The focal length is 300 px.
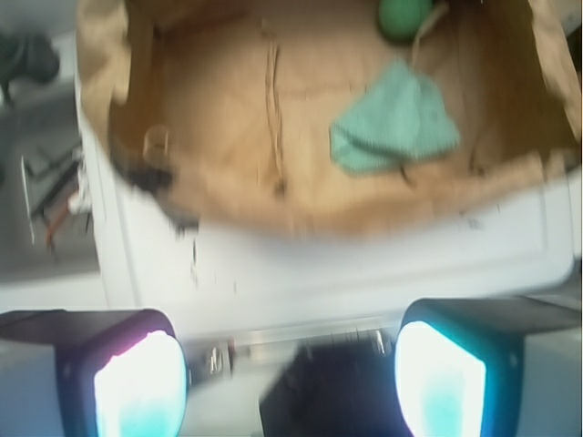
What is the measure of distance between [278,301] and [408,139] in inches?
6.69

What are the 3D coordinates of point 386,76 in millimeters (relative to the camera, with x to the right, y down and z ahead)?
(92, -122, 245)

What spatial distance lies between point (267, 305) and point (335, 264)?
0.222ft

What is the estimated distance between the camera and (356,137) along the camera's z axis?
245 mm

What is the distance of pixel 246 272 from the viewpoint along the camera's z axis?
0.259 metres

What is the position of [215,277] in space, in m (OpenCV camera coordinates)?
(-0.054, 0.048, 0.262)

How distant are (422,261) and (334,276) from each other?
0.072 metres

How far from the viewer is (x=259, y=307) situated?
0.843ft

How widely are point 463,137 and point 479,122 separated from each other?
1.7cm

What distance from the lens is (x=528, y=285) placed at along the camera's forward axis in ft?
0.764

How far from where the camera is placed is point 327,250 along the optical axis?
0.251 metres

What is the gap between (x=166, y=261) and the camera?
26.8 cm

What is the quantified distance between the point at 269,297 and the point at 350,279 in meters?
0.070

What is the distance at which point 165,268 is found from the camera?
268 millimetres

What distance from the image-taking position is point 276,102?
257 millimetres

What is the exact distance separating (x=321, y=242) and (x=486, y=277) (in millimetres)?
139

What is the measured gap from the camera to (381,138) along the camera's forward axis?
0.239 metres

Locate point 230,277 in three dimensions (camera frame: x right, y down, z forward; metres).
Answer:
(-0.040, 0.047, 0.261)
